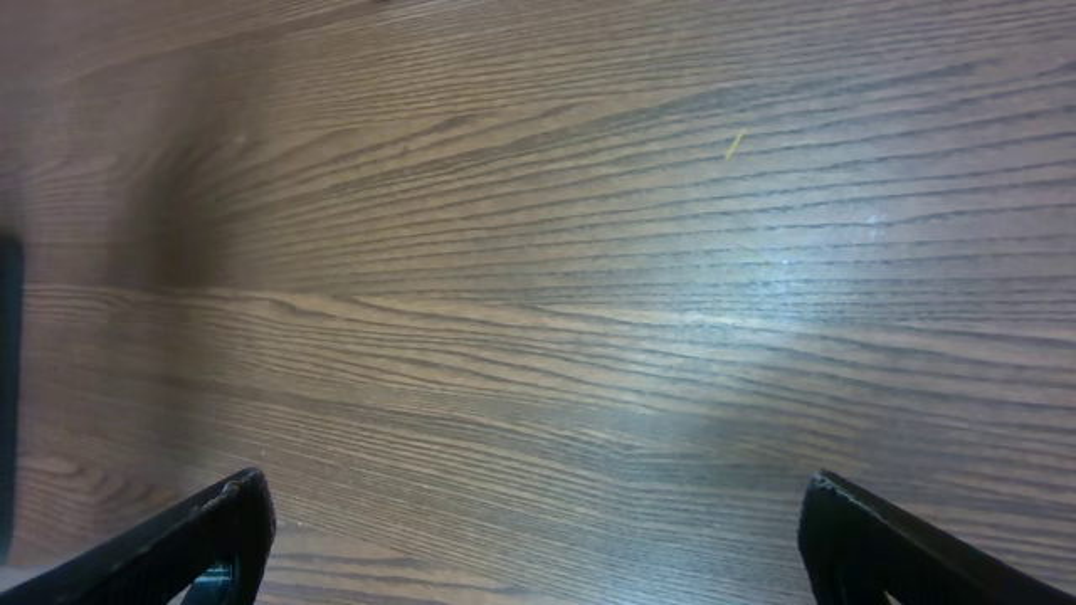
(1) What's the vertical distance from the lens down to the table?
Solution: The camera is at 0.29 m.
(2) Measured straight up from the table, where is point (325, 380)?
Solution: Its height is 0.00 m.
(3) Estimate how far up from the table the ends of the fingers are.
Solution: The tips are 0.20 m up.
